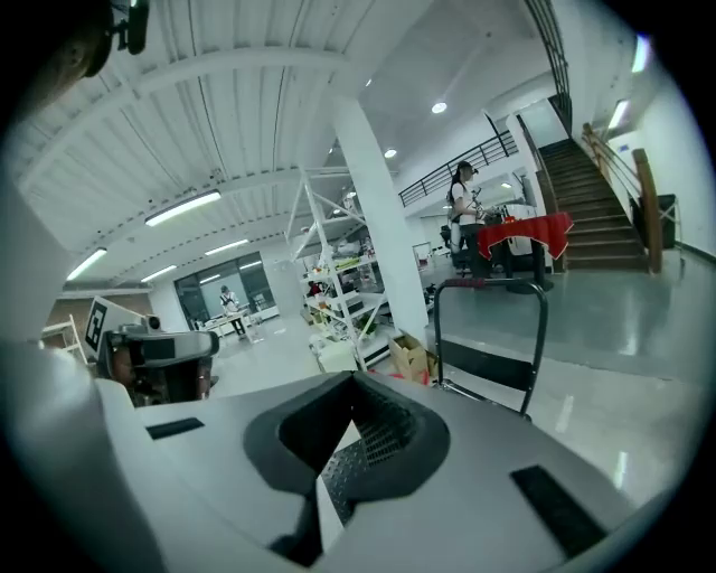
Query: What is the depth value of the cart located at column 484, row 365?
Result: 23.5 inches
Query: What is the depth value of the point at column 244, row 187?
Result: 82.7 inches
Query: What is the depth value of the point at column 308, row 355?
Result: 92.1 inches
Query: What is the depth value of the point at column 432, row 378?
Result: 46.8 inches
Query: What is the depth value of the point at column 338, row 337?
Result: 80.1 inches
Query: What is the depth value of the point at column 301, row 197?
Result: 59.7 inches
